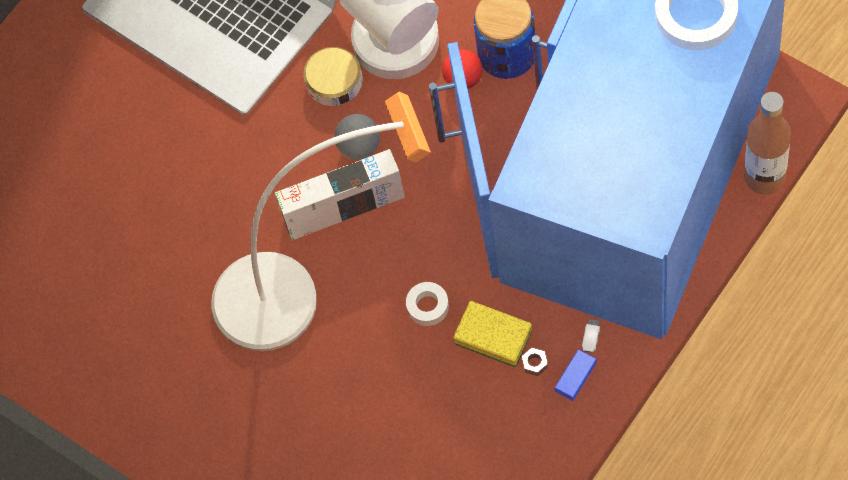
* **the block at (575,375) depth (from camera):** 3.5 m
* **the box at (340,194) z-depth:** 3.5 m
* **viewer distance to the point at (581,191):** 3.3 m
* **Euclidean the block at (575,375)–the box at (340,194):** 0.4 m
